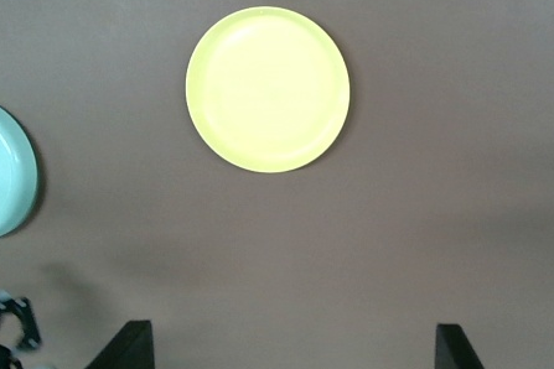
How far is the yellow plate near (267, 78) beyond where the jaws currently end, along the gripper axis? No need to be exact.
40 cm.

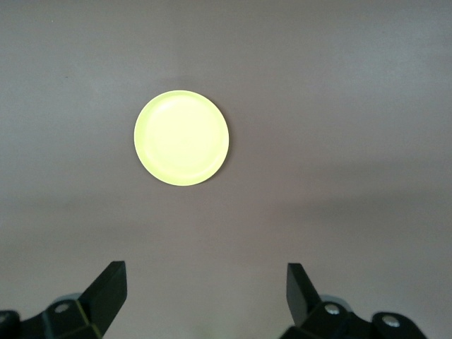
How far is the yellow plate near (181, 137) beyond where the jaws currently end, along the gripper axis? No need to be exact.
39 cm.

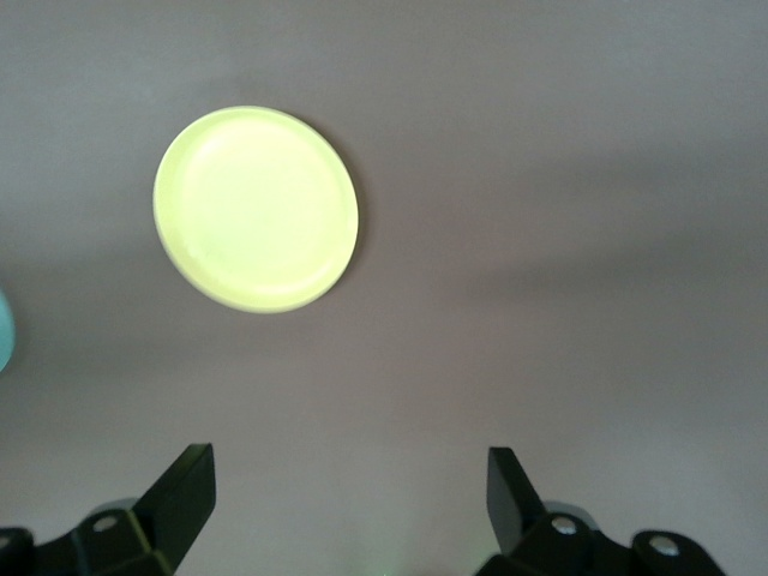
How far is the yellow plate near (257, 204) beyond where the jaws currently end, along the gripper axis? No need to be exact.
28 cm.

